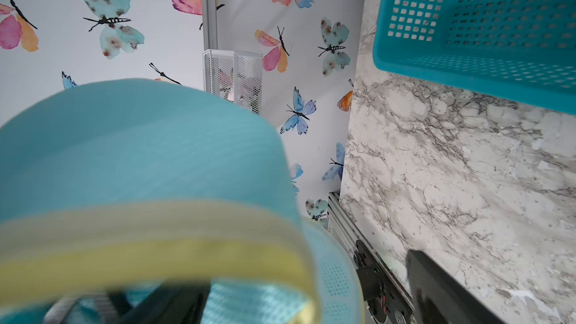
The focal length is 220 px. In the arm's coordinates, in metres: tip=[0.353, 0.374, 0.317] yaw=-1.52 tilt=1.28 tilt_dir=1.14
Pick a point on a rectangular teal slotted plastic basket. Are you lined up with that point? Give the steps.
Rectangular teal slotted plastic basket: pixel (493, 21)
Spot straight below the gripper: right of the image
Error right in the image ≈ -0.102 m
Error up in the image ≈ 0.199 m
Image right, in the arm's axes = (cos(yaw), sin(yaw)) = (cos(-1.52), sin(-1.52)) = (0.051, -0.999)
Image up, in the arm's axes = (-sin(yaw), cos(yaw)) = (0.999, 0.051)
Move = error right × image right + error up × image up = -0.102 × (0.051, -0.999) + 0.199 × (0.999, 0.051) = (0.194, 0.112) m
Target = tip + move = (0.353, 0.374) + (0.194, 0.112) = (0.547, 0.486) m
Distance to move = √(0.194² + 0.112²) = 0.224 m
Lined up (within 0.02 m)? 0.224 ≥ 0.02, so no
